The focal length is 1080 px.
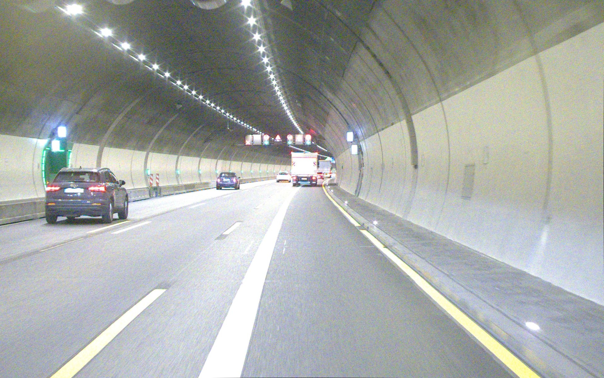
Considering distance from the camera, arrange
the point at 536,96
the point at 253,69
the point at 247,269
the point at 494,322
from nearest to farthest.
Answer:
the point at 494,322, the point at 536,96, the point at 247,269, the point at 253,69

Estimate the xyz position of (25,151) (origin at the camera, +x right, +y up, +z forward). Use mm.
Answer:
(-12954, 1588, 50940)

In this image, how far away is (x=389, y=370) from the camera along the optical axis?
27.9 feet

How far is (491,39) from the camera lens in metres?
17.7

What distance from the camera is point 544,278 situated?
46.3 feet

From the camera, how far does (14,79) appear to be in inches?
1706

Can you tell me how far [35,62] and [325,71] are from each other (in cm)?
1440

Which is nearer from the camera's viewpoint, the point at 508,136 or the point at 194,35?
the point at 508,136

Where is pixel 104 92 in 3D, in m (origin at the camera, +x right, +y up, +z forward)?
(-10.70, 5.05, 59.09)

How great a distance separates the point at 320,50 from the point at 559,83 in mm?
30410

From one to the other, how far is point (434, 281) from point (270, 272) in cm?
278

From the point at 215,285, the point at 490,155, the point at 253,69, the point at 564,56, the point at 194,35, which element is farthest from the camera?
the point at 253,69

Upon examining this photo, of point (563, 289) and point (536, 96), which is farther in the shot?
point (536, 96)

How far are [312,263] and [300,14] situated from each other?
806 inches

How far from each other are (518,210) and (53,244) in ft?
34.6

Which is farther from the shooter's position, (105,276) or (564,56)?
(105,276)

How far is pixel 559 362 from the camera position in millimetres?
8429

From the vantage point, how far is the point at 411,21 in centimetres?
2344

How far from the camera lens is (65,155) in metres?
61.7

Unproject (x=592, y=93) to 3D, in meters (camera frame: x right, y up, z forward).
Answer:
(3.49, 1.09, 12.85)

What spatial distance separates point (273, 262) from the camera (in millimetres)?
18411

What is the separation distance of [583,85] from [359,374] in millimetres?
6224

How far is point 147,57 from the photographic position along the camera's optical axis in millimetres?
55953
